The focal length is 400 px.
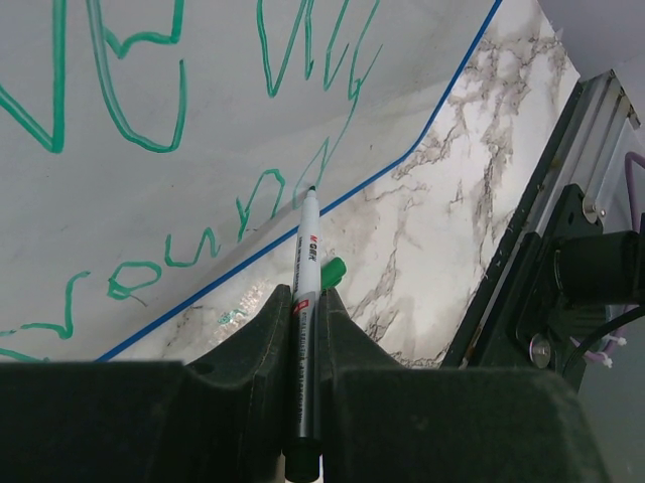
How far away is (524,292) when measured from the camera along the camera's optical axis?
1.126ft

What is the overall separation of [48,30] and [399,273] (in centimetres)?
23.4

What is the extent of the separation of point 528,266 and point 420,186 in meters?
0.15

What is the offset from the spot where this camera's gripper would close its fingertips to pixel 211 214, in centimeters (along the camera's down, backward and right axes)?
(-3.1, 0.0, -3.7)

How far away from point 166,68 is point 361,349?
0.254 ft

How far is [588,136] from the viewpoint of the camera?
1.511 ft

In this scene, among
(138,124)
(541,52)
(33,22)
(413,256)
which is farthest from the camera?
(541,52)

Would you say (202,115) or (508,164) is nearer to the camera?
(202,115)

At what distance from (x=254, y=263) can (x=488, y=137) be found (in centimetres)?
25.1

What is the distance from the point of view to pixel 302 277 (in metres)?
0.14

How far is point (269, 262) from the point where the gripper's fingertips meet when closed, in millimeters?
77

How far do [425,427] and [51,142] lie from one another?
90 mm

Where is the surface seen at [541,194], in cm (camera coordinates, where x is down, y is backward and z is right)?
(-5.4, -41.2, 22.8)

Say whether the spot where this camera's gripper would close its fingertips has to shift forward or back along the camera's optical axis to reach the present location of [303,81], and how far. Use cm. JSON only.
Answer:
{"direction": "back", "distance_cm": 1.9}

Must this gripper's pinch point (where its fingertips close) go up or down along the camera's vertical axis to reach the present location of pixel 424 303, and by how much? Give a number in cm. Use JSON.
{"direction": "down", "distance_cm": 2.2}

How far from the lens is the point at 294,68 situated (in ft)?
0.40

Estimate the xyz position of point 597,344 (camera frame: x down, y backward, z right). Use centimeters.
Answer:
(10.1, -39.9, 27.8)

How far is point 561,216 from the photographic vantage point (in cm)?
38.7

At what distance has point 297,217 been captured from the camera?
21.8 centimetres

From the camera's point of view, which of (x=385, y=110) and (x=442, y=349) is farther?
(x=442, y=349)

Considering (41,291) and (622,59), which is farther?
(622,59)

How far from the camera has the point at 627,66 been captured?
1.601 feet

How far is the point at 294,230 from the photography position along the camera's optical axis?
22.9 cm

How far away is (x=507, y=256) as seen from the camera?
0.37 meters

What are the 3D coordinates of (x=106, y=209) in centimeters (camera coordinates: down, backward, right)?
(-1.0, -10.7, -6.0)

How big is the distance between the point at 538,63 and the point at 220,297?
0.42m

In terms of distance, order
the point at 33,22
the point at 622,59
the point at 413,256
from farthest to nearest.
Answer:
the point at 622,59 > the point at 413,256 > the point at 33,22
